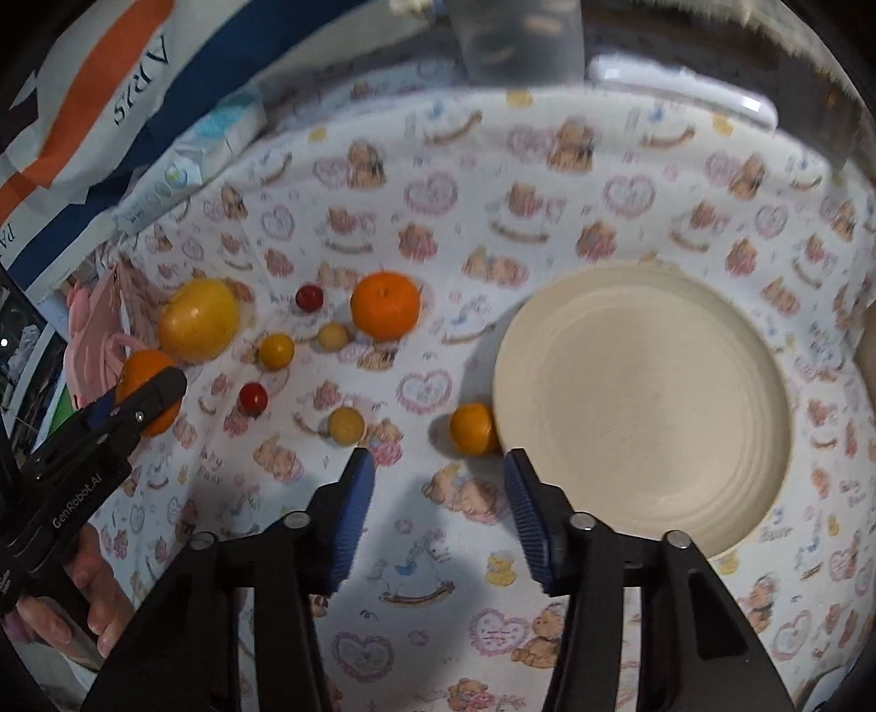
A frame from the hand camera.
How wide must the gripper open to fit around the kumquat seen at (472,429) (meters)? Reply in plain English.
A gripper closing on the kumquat seen at (472,429) needs an opening of about 0.024 meters.
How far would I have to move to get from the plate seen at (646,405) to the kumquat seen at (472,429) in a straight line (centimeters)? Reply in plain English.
As the crow flies, the plate seen at (646,405) to the kumquat seen at (472,429) is 10.5 centimeters.
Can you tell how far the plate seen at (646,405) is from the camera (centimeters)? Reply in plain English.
In camera coordinates, the plate seen at (646,405) has a depth of 16.9 centimeters.
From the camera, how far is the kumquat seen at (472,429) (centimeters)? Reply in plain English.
Along the camera's viewing axis, the kumquat seen at (472,429) is 16.8 centimeters out.
